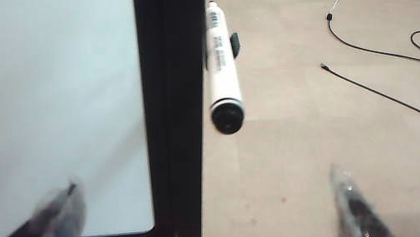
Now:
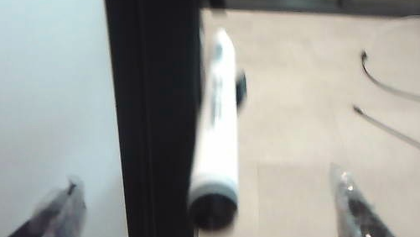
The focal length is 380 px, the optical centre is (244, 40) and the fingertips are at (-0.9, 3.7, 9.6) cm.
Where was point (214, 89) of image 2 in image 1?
[216, 46]
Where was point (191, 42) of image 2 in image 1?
[200, 13]
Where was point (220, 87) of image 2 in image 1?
[220, 44]
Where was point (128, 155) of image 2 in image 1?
[149, 101]
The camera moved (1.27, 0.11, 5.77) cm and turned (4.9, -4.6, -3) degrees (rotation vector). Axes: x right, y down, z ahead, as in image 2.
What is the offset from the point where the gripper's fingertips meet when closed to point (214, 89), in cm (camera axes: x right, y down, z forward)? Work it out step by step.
Same point in image 1: (216, 46)
Lens distortion: small
With the camera's turn undone = (216, 46) rotated by (-4.9, 4.6, 3) degrees = (245, 78)
Disparity in x = 245 - 214 = 31 px
Pixels from centre = 245 - 244 = 1 px
Depth = (focal length * move right - pixels from centre * move ahead) / disparity = (380 * 1.27 - 1 * 5.77) / 31 = (482.6 - 5.77) / 31 = 476.83 / 31 = 15.4 cm
Right of the camera = (x - centre x) * depth / focal length = (214 - 244) * 15.4 / 380 = -1.2 cm
Down from the camera = (y - centre y) * depth / focal length = (89 - 40) * 15.4 / 380 = 2.0 cm
From the fingertips = (right, down, depth) - fingertips = (-1.2, 2.0, 15.4) - (-0.9, 3.7, 9.6) = (-0.3, -1.7, 5.8) cm
Between the fingers? no
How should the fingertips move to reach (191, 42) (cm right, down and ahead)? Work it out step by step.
Same point in image 1: (200, 13)
Lens distortion: small
With the camera's turn undone = (200, 13) rotated by (-4.9, 4.6, 3) degrees = (231, 44)
Disparity in x = 231 - 191 = 40 px
Pixels from centre = 231 - 244 = -13 px
Depth = (focal length * move right - pixels from centre * move ahead) / disparity = (380 * 1.27 - (-13) * 5.77) / 40 = (482.6 - (-75.01)) / 40 = 557.61 / 40 = 13.9 cm
Right of the camera = (x - centre x) * depth / focal length = (191 - 244) * 13.9 / 380 = -1.9 cm
Down from the camera = (y - centre y) * depth / focal length = (42 - 40) * 13.9 / 380 = 0.1 cm
From the fingertips = (right, down, depth) - fingertips = (-1.9, 0.1, 13.9) - (-0.9, 3.7, 9.6) = (-1.0, -3.6, 4.3) cm
Between the fingers? no
